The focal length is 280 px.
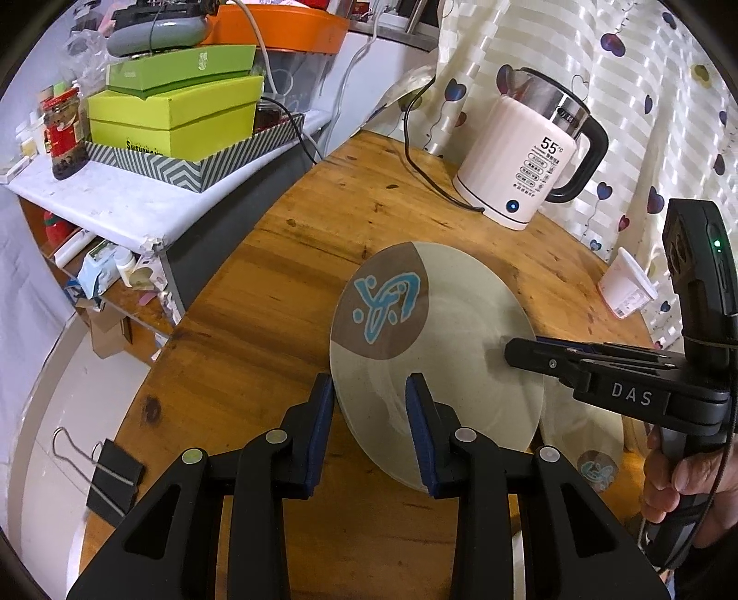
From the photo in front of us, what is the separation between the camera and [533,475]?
0.061 meters

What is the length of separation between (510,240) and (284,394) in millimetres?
353

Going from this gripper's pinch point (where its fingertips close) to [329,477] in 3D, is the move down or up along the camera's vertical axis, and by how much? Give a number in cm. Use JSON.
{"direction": "down", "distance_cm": 5.7}

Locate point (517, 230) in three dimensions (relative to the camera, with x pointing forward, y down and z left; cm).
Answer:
(39.1, -12.4, -23.8)

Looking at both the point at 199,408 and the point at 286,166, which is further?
the point at 286,166

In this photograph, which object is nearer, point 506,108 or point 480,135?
point 506,108

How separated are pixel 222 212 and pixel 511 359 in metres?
0.331

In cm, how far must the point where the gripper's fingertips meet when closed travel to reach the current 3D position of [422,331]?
5.1

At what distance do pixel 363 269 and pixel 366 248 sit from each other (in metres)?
0.107

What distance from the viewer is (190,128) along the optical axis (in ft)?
0.683

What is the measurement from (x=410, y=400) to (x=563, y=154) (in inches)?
15.52

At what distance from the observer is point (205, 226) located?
27.4 cm

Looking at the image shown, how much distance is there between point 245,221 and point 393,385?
0.334m

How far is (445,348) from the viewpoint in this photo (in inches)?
6.45

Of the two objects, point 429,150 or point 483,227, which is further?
point 429,150

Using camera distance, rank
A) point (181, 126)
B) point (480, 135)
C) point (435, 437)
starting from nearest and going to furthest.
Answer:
point (435, 437) → point (181, 126) → point (480, 135)

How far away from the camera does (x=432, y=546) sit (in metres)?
0.119

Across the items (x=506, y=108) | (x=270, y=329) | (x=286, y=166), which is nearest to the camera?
(x=270, y=329)

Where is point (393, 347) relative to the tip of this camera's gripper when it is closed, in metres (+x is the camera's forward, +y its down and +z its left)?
(0.019, -0.014, -0.014)

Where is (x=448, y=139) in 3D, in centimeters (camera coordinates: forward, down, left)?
(46.3, -33.0, -15.9)

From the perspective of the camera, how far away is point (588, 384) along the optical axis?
0.092m

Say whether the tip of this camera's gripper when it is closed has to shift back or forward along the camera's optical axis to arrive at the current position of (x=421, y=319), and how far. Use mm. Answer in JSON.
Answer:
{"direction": "forward", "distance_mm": 35}

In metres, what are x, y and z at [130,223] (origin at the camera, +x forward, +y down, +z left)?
(0.191, -0.082, 0.226)

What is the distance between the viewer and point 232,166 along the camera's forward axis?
0.869ft

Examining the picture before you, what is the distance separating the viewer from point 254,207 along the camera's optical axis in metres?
0.370

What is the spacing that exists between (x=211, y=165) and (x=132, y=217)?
97 mm

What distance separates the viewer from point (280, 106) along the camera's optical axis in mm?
307
